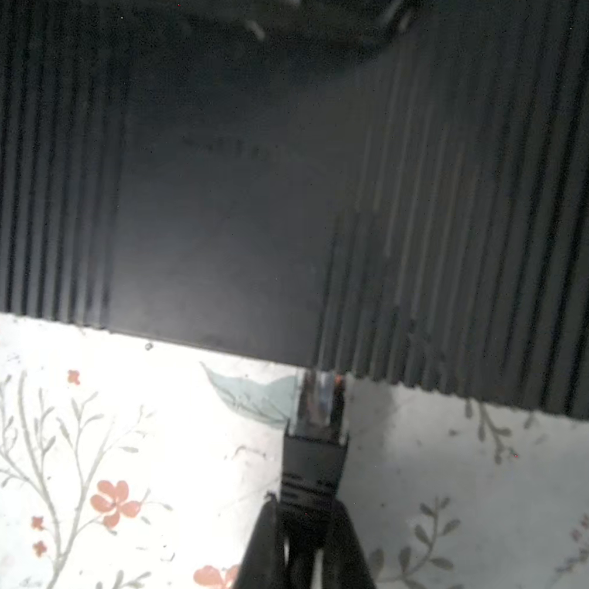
<question>If objects in the photo were listed from top to bottom, which of the plug located at <313, 418> or the switch located at <227, 169> would come later?</question>
<answer>The plug</answer>
<question>Which of the plug located at <313, 418> or the switch located at <227, 169> survives longer if the picture is cropped downward from its top?</question>
<answer>The plug</answer>
